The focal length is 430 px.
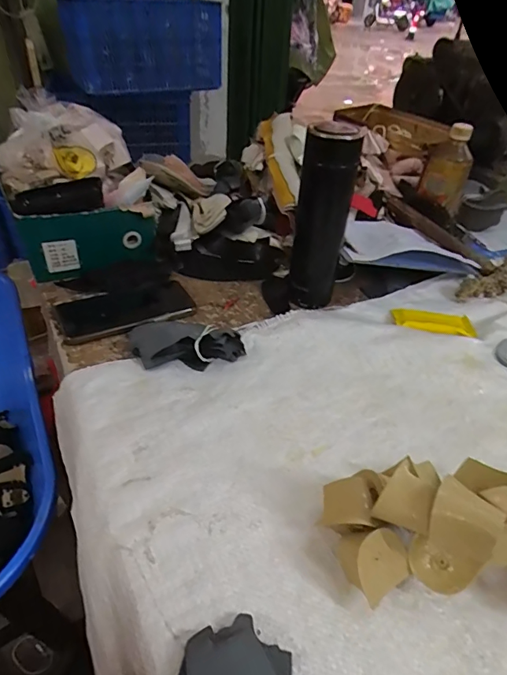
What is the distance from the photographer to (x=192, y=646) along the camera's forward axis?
0.886 feet

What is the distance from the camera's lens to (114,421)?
0.42 m

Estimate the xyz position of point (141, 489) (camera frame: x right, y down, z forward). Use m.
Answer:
(-0.095, 0.130, 0.363)

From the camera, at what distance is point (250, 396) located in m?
0.46

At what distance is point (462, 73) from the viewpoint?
86.0 cm

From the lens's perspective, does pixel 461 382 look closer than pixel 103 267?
Yes

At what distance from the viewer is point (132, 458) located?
38.5 cm

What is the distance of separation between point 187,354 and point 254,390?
3.38 inches

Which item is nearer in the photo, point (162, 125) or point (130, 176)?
point (130, 176)

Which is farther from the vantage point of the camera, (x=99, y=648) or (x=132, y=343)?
(x=132, y=343)

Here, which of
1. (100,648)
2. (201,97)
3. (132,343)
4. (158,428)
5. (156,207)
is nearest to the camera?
(100,648)

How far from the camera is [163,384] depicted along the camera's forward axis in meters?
0.46

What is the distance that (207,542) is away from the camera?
1.105 feet

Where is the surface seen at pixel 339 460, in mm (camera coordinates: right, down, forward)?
(82, 117, 406)

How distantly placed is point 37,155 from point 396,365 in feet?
1.91

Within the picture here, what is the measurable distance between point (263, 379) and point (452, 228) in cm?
51.5

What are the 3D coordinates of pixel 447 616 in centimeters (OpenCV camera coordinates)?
(14.1, 20.3, 31.0)

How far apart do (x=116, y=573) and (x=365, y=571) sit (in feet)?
0.60

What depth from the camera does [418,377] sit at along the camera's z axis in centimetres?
49.6

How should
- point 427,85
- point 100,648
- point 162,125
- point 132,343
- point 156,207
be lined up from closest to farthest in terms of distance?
point 100,648 → point 132,343 → point 156,207 → point 427,85 → point 162,125

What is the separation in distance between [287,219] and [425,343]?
0.30 metres

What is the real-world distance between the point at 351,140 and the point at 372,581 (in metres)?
0.42

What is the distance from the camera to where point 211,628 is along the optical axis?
285 mm
